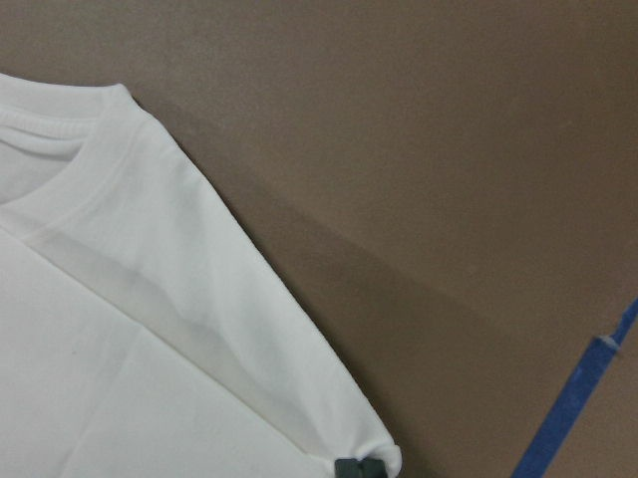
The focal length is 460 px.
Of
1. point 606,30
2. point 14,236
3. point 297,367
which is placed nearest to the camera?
point 297,367

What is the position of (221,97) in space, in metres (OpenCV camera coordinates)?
(-0.048, -0.068, 0.224)

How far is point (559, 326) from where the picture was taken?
7.48 inches

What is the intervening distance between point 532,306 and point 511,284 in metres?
0.012

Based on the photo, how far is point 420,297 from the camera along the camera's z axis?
0.655ft

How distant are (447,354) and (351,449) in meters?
0.060

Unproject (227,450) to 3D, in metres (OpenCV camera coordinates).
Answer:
(-0.039, 0.089, 0.193)

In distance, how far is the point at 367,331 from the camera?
0.201 metres

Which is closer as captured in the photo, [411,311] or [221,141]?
[411,311]

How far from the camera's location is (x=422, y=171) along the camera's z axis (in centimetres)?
20.6

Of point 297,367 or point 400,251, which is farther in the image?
point 400,251

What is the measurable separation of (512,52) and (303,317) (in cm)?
15.0

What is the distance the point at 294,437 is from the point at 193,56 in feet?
0.601

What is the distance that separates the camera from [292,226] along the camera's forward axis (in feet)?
0.693

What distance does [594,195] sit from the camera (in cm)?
19.4

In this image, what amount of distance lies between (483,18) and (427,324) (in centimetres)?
14.1

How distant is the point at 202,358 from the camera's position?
204 millimetres

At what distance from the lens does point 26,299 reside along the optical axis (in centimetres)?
22.3

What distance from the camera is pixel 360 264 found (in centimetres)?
20.5

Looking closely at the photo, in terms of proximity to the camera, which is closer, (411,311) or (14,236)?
(411,311)

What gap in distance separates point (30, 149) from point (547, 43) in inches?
9.89

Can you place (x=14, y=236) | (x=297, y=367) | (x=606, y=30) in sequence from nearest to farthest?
(x=297, y=367), (x=606, y=30), (x=14, y=236)

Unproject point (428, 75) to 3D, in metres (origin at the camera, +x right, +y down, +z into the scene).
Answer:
(0.049, -0.074, 0.211)
